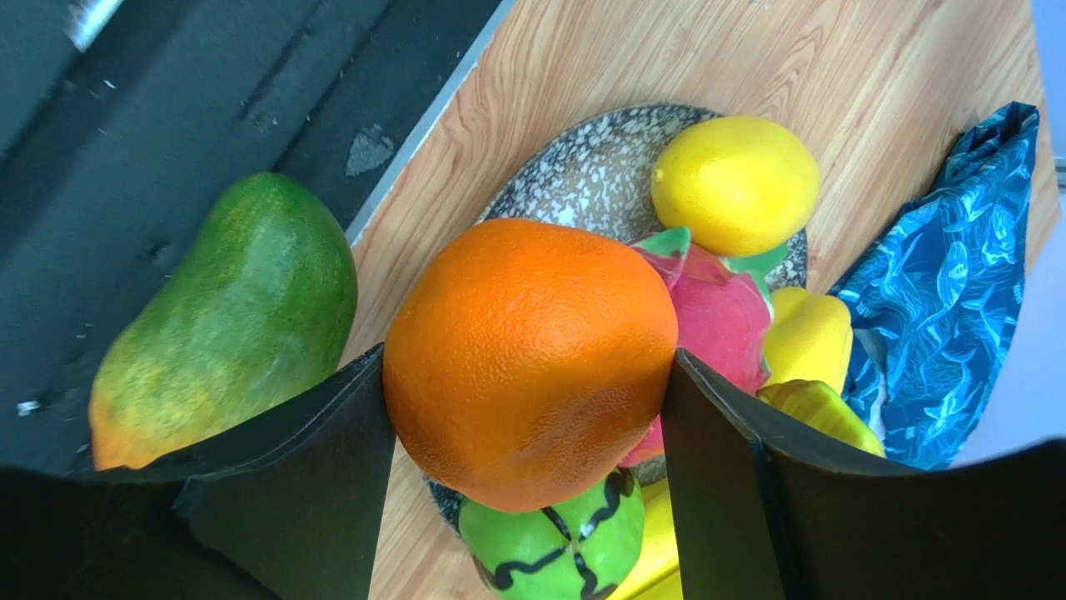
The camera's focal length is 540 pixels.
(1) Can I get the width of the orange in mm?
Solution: 67 millimeters.
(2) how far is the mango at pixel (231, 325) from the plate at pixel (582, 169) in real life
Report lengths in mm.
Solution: 160 millimeters.
